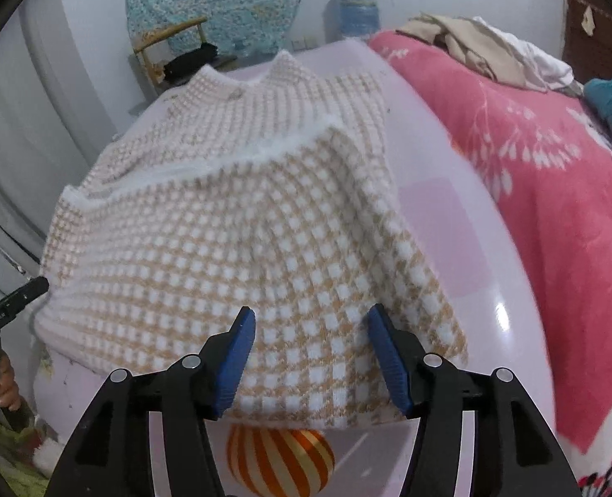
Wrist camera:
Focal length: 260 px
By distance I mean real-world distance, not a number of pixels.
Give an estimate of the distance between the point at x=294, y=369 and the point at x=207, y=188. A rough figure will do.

0.15 meters

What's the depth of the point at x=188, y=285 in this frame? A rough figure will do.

0.14 meters

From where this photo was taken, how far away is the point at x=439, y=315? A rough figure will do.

0.09 meters

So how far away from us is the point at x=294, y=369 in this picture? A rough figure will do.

0.11 meters

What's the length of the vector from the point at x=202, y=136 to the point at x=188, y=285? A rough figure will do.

0.18 meters

